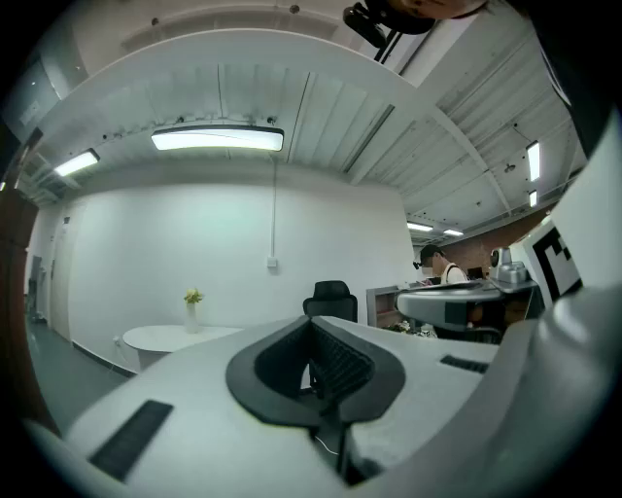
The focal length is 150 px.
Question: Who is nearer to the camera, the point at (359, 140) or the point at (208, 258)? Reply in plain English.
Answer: The point at (208, 258) is nearer.

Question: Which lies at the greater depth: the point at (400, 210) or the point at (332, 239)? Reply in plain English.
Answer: The point at (400, 210) is further away.

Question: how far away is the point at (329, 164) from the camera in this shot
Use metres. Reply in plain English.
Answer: Roughly 1.84 m from the viewpoint.

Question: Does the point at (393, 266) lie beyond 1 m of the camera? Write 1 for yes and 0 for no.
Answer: 1

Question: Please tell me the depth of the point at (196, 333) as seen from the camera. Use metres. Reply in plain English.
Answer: It's about 0.82 m away.

